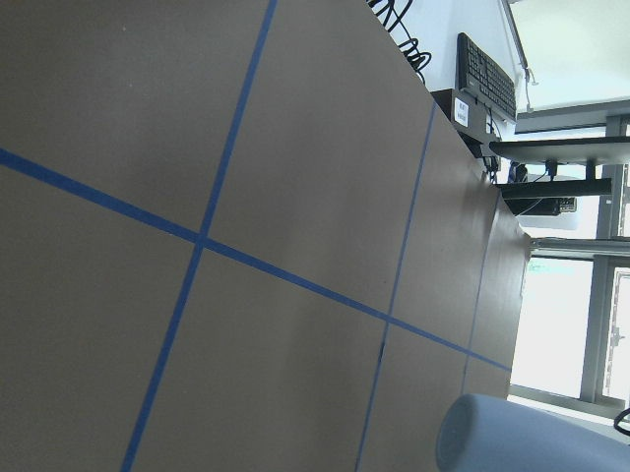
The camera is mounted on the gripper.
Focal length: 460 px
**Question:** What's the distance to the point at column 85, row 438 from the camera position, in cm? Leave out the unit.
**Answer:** 35.2

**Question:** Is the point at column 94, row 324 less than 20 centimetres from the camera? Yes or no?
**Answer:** No

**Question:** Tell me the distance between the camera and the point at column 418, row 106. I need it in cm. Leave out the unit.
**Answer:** 76.9

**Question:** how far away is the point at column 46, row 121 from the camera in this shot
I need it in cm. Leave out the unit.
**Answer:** 31.9

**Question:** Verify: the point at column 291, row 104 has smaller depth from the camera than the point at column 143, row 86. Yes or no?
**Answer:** No

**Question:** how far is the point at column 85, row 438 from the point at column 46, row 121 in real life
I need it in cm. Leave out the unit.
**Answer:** 23.9

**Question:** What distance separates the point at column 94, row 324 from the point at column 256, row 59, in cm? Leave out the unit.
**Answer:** 30.1

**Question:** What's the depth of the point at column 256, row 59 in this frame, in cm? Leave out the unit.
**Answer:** 47.3

